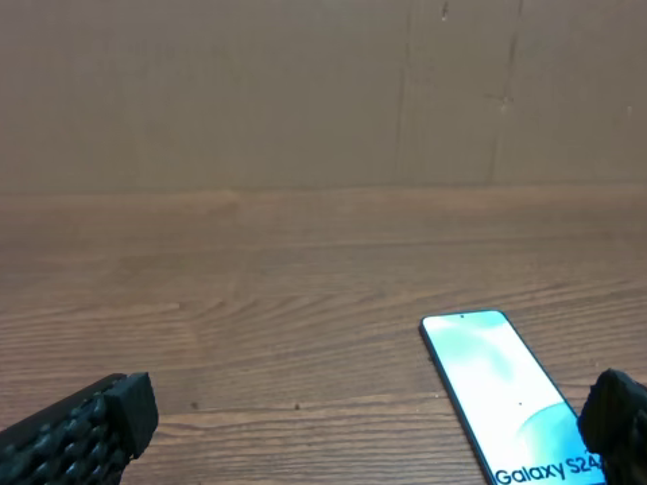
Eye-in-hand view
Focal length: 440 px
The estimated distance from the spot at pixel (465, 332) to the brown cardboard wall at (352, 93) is 0.35 m.
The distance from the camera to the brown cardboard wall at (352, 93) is 0.56 m.
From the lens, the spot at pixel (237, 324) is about 0.37 m away.
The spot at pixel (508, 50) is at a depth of 0.55 m.
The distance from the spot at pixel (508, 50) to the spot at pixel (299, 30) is 0.27 m.
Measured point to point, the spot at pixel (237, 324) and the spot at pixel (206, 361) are 0.04 m apart.
